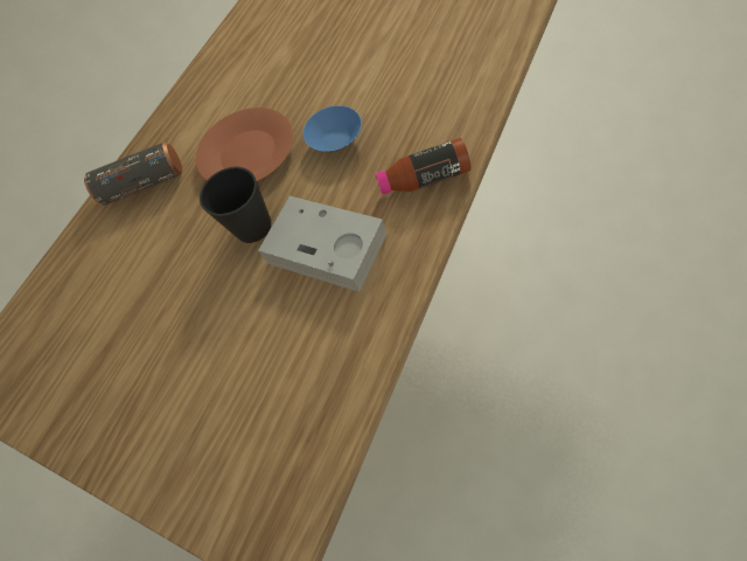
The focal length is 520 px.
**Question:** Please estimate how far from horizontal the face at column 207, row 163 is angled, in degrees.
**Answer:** 23

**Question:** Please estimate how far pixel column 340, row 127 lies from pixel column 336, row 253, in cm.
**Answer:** 23.8

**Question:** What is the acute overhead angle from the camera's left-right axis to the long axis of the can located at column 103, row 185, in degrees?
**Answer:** 18

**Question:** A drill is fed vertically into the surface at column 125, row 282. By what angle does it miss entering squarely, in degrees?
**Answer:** 0

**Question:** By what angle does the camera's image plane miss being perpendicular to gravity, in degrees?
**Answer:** 30

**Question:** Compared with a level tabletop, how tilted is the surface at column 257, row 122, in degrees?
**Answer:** 25

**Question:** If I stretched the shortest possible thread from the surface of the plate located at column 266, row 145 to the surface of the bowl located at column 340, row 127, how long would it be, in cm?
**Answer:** 2.1

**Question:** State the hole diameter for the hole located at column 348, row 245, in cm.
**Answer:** 3.7

